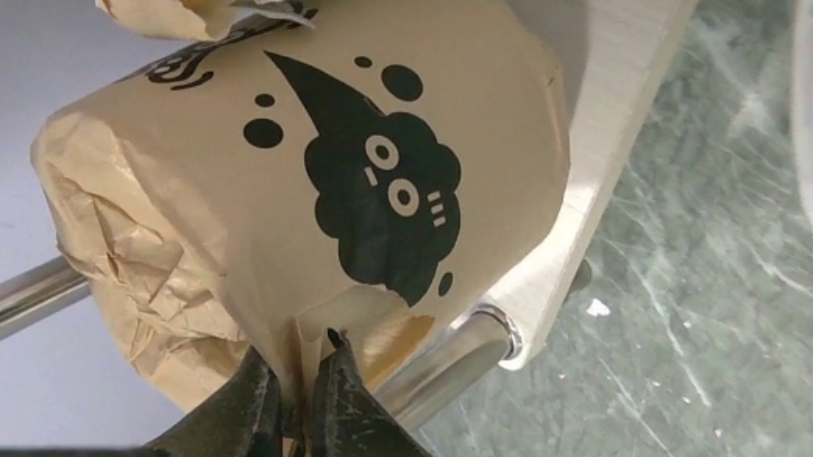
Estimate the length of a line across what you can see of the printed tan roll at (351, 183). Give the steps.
Real size: about 13.1 cm
Edges: (97, 300), (562, 88)
Apparent size = sqrt((562 - 97)^2 + (300 - 88)^2) = 511 px
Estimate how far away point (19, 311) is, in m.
0.287
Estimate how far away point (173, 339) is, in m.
0.143
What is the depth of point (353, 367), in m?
0.116
